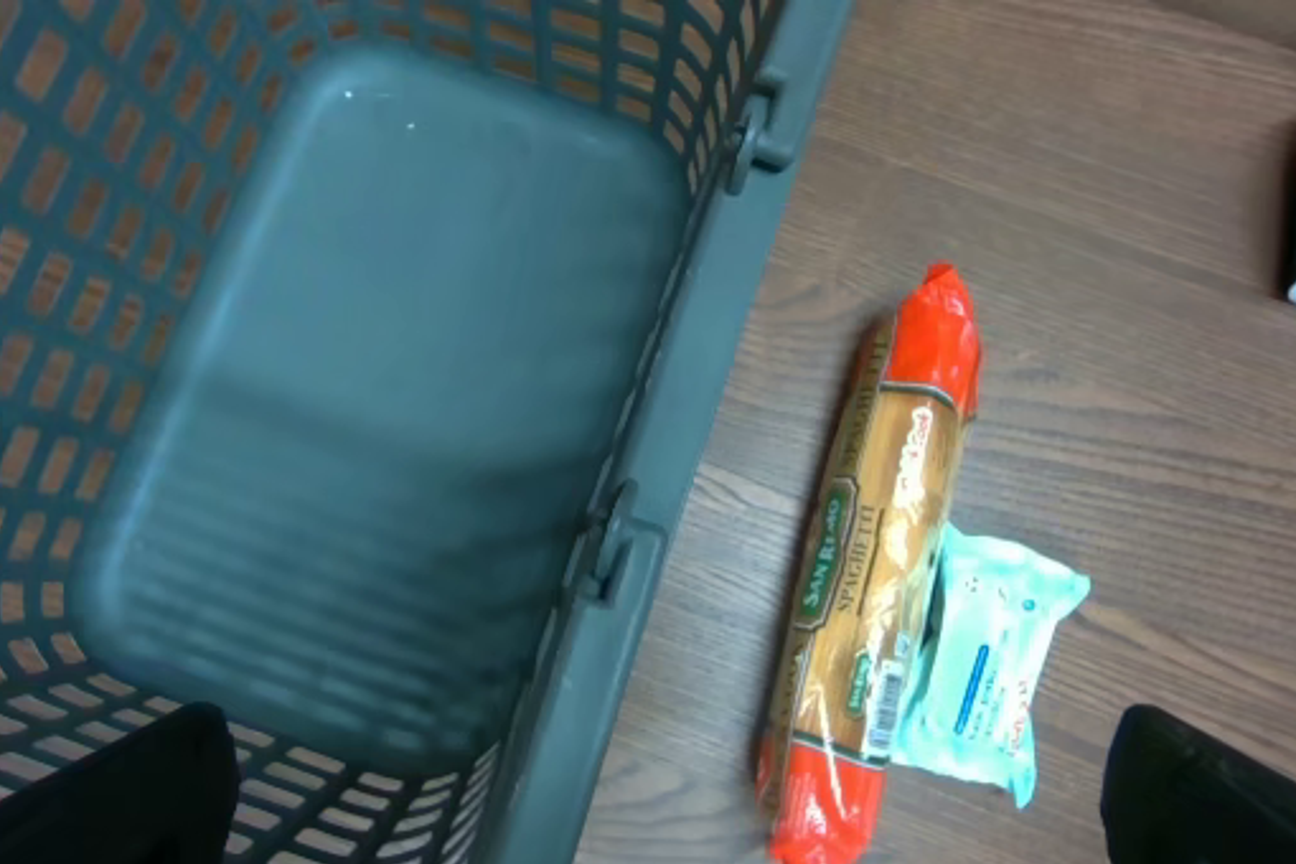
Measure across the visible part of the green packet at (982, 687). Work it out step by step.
Actual size ≈ 12.2 cm
Edges: (958, 776), (1021, 546)
Size in the image = √((1021 - 958)² + (776 - 546)²) = 238 px
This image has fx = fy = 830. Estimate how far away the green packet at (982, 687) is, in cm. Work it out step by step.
Distance = focal length · actual size / size in the image = 830 · 12.2 / 238 = 42.5 cm
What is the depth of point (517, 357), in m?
0.438
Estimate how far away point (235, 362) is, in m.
0.432
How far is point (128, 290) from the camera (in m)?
0.369
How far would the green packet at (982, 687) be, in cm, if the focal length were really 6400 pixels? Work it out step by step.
Distance = focal length · actual size / size in the image = 6400 · 12.2 / 238 = 328.1 cm
